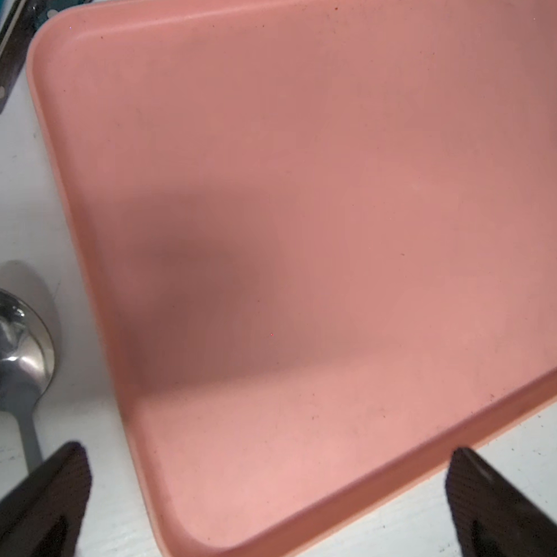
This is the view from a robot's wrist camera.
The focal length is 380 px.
[request] Along the line the hand is pointing, how far ahead of the fingertips does the pink tray at 374,244 lie? Answer in mm. A rough figure will do. Digits only.
[reply] 133
[request] How far off is the spoon at 1,348 from the hand's fingertips? Answer in mm. A rough figure will do. Digits only.
[reply] 134
[request] Is the pointing axis of your fingers within 30 millimetres of the pink tray at 374,244? True or false?
[reply] False.
